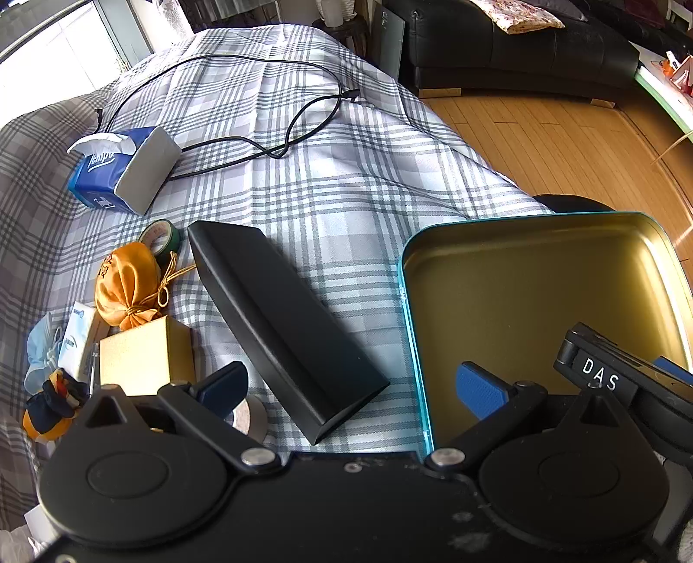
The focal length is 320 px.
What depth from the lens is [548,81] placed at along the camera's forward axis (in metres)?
0.85

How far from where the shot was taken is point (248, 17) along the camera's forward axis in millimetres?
734

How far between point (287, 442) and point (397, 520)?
7.10 inches

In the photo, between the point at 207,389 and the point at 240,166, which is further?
the point at 240,166

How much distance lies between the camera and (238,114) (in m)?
0.37

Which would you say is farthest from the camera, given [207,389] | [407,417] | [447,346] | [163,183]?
[163,183]

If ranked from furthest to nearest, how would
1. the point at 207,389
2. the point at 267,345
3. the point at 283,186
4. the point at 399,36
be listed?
the point at 399,36 > the point at 283,186 > the point at 267,345 > the point at 207,389

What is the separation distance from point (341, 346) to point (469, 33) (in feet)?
3.24

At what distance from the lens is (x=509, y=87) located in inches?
35.48

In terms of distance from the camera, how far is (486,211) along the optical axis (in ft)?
1.05

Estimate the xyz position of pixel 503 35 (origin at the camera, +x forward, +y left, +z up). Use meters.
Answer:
(0.685, -0.450, 0.759)

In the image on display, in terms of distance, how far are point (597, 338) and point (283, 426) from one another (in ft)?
0.64

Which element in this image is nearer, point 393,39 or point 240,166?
point 240,166

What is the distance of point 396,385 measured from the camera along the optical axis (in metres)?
0.21

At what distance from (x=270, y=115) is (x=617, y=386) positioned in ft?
1.40

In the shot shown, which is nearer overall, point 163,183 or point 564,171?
point 163,183

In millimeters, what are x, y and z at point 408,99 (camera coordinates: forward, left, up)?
(451, -84, 295)

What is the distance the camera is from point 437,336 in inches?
9.30

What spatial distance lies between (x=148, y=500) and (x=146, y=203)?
14.46 inches

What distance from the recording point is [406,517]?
1.73 inches

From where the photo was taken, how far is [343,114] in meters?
0.36

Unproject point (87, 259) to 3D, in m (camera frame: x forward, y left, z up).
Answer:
(0.307, 0.340, 0.033)

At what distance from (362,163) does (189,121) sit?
28.3 cm
